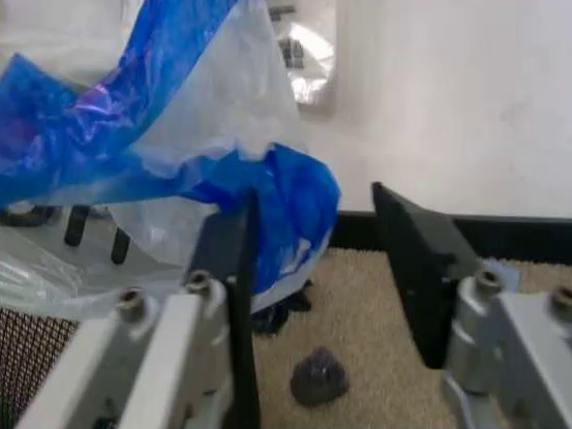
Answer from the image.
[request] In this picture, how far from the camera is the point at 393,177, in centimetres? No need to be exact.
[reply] 47 centimetres, roughly.
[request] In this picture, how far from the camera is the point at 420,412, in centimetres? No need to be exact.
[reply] 30 centimetres, roughly.
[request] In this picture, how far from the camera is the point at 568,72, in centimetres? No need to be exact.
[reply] 37 centimetres, roughly.
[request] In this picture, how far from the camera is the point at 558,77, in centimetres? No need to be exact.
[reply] 37 centimetres, roughly.
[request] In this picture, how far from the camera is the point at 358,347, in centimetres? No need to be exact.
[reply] 37 centimetres, roughly.
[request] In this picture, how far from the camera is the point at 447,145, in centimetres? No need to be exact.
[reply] 43 centimetres, roughly.
